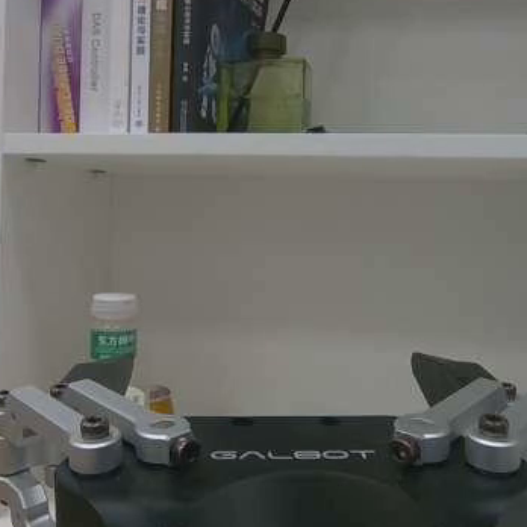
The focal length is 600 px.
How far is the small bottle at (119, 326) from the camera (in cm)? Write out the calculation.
Physical size ~ 3.9 cm
Endpoints: (91, 326), (135, 326)
Apparent size = 135 - 91 = 44 px
Depth = focal length * physical size / apparent size = 600 * 3.9 / 44 = 53.2 cm
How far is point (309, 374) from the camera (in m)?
0.705
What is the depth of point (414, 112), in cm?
68.3
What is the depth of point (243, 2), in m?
0.648
